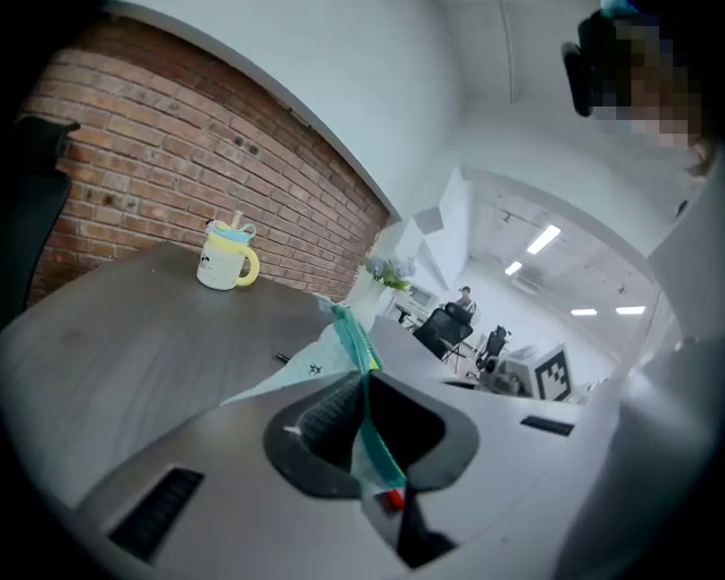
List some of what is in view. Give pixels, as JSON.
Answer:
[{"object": "pouch", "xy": [346, 341]}]

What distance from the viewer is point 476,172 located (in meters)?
1.167

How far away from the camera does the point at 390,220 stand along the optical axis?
1405 millimetres

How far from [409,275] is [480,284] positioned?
509.7 cm

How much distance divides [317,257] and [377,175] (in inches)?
24.87

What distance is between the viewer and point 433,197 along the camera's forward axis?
121.1 centimetres

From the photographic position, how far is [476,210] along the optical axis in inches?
117.20

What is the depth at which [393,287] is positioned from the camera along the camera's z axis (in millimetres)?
541

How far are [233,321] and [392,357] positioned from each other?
49.3cm

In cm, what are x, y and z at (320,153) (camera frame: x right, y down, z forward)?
(-21.9, -68.0, 71.7)

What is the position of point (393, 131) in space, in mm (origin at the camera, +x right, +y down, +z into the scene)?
(181, -936, 803)

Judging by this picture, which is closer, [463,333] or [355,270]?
[355,270]

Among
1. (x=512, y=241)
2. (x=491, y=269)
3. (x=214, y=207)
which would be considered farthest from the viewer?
(x=491, y=269)

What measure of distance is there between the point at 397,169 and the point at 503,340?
3.111 meters

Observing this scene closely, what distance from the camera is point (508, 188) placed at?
1084 millimetres

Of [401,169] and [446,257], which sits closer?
[401,169]

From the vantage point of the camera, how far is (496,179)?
1078 mm

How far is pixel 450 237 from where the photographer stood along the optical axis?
2.473 meters
